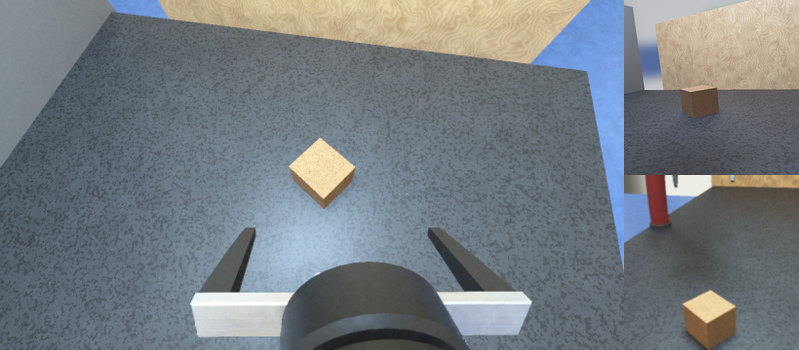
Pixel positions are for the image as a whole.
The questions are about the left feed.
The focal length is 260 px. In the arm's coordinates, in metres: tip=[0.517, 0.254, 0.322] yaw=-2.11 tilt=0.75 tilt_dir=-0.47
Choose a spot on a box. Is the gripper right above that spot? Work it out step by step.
Box: pixel (322, 172)
Spot straight below the gripper: (332, 258)
Error right in the image ~ -0.014 m
Error up in the image ~ 0.120 m
Image right, in the arm's axes = (cos(yaw), sin(yaw)) = (cos(-2.11), sin(-2.11)) = (-0.513, -0.858)
Image up, in the arm's axes = (-sin(yaw), cos(yaw)) = (0.858, -0.513)
Move = error right * image right + error up * image up = -0.014 * (-0.513, -0.858) + 0.120 * (0.858, -0.513) = (0.110, -0.050) m
New position = tip + move = (0.517, 0.254) + (0.110, -0.050) = (0.627, 0.204) m
Distance to move = sqrt(0.110**2 + (-0.050)**2) = 0.121 m
Lined up (within 0.02 m)? 0.121 >= 0.02, so no
